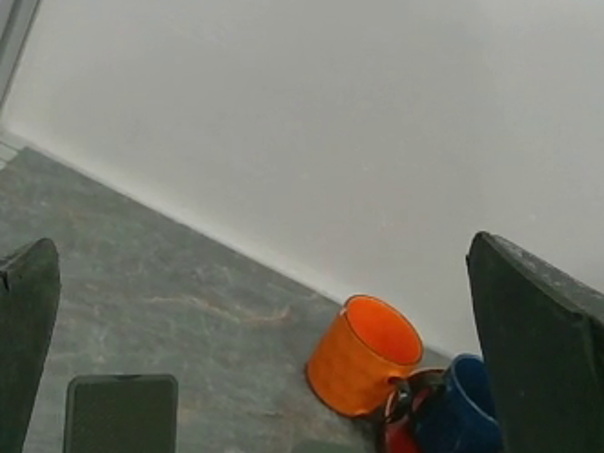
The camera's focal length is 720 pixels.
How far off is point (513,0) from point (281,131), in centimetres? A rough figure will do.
approx. 28 centimetres

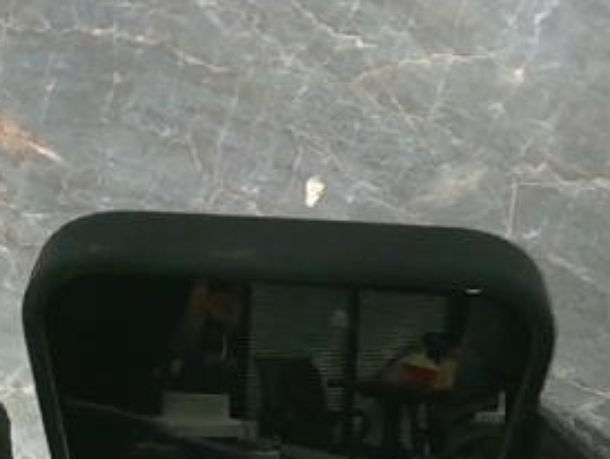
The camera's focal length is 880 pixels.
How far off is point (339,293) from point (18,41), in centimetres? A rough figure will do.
approx. 25 centimetres

